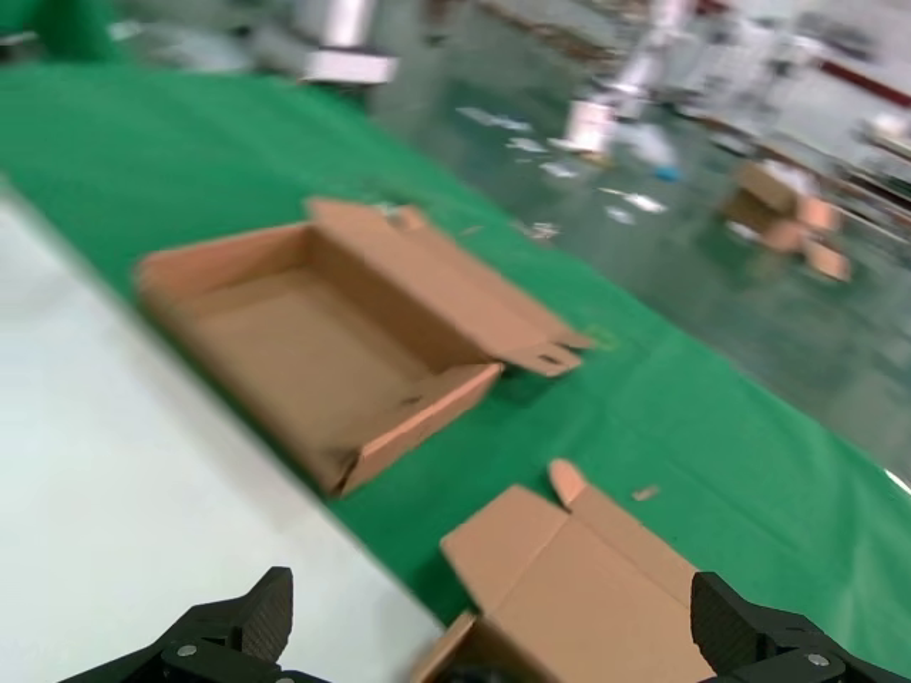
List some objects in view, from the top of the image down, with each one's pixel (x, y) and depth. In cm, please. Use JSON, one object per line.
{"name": "green tablecloth", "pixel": [127, 164], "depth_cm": 61.0}
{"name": "brown cardboard box", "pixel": [780, 215], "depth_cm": 363.8}
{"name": "brown cardboard box", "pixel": [353, 336], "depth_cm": 52.8}
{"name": "brown cardboard box", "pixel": [580, 591], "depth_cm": 36.0}

